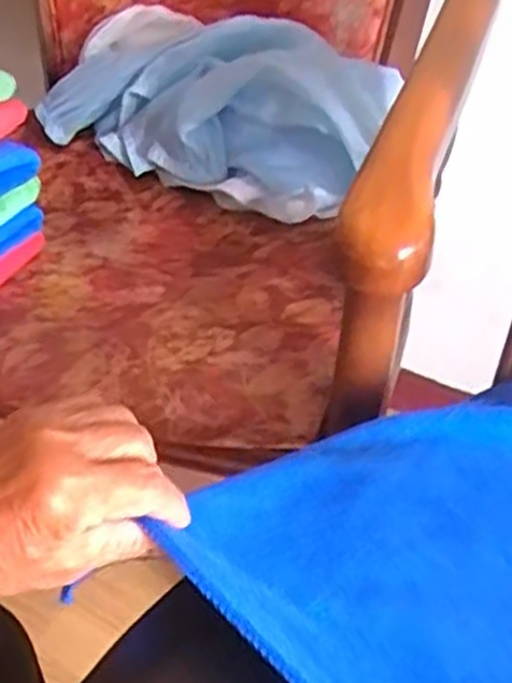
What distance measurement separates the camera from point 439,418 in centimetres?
54.1

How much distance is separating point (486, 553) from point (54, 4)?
77.3 centimetres

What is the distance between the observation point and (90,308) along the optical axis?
0.75 metres

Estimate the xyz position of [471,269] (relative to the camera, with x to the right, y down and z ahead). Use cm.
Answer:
(28.3, -9.4, 113.3)

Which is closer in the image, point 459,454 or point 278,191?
point 459,454

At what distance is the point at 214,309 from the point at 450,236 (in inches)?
18.97

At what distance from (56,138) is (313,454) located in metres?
0.60

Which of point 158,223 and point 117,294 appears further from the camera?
point 158,223

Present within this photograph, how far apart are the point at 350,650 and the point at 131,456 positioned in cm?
13.8

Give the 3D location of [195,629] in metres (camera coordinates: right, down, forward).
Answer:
(-0.030, 0.144, 0.421)

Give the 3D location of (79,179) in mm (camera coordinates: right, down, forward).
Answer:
(-197, -181, 950)

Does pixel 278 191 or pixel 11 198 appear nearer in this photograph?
pixel 11 198

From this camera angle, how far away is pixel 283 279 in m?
0.76

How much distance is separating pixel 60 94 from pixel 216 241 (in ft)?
0.87

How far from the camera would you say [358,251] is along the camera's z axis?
50.0cm

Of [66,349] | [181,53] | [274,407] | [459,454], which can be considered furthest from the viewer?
[181,53]

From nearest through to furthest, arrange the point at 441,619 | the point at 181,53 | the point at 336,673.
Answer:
the point at 336,673 → the point at 441,619 → the point at 181,53

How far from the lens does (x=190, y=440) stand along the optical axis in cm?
65.7

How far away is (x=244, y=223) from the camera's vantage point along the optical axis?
878 mm

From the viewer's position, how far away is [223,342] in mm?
704

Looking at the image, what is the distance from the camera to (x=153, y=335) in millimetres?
717

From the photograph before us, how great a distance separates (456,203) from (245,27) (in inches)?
14.58

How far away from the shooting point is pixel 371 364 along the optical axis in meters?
0.59
